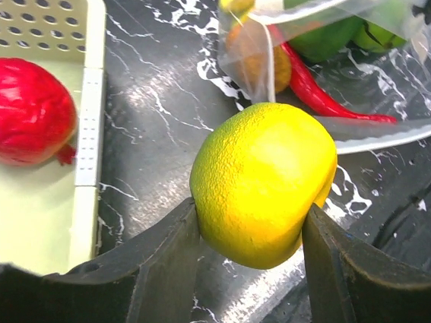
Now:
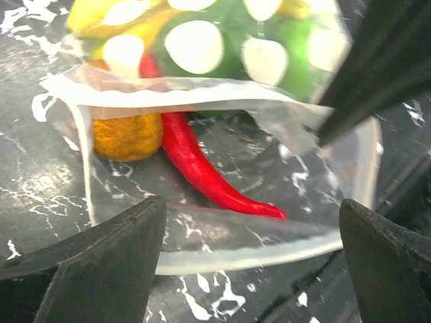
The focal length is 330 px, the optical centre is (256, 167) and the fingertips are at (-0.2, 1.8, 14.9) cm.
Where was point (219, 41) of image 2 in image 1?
out of view
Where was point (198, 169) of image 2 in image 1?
[318, 97]
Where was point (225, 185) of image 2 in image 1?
[342, 106]
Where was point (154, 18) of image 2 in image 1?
out of view
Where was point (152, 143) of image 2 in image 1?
[287, 75]
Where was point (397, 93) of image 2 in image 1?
out of view
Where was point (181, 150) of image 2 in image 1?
[304, 84]
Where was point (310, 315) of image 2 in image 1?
out of view
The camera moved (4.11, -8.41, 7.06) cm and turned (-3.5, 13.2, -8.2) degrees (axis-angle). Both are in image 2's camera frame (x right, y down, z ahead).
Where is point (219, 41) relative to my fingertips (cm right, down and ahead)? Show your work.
In image 1: out of view, so can't triangulate
Depth by eye ≈ 16.5 cm
Right of the camera = (x − centre x) × depth / focal length = (219 − 256) × 16.5 / 330 = -1.9 cm
Down from the camera = (y − centre y) × depth / focal length = (41 − 167) × 16.5 / 330 = -6.3 cm
Offset = (right, down, depth) − fingertips = (-1.9, -6.3, 16.5) − (-0.2, 1.8, 14.9) = (-1.7, -8.1, 1.6) cm
If I closed now, would that point be between the fingertips? no
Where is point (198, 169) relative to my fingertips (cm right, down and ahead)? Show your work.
In image 1: (318, 97)
Lens distortion: small
Without the rotation = (318, 97) rotated by (3.5, -13.2, 8.2) degrees = (253, 81)
Parallax in y = 81 − 169 = -88 px
Pixels from centre = 81 − 167 = -86 px
Depth = (focal length × move down − pixels from centre × move ahead) / parallax = (330 × (-8.41) − (-86) × 7.06) / (-88) = (-2775.3 − (-607.16)) / (-88) = -2168.14 / (-88) = 24.6 cm
Right of the camera = (x − centre x) × depth / focal length = (198 − 256) × 24.6 / 330 = -4.3 cm
Down from the camera = (y − centre y) × depth / focal length = (169 − 167) × 24.6 / 330 = 0.1 cm
Offset = (right, down, depth) − fingertips = (-4.3, 0.1, 24.6) − (-0.2, 1.8, 14.9) = (-4.1, -1.7, 9.7) cm
If I closed now, would that point be between the fingertips? no
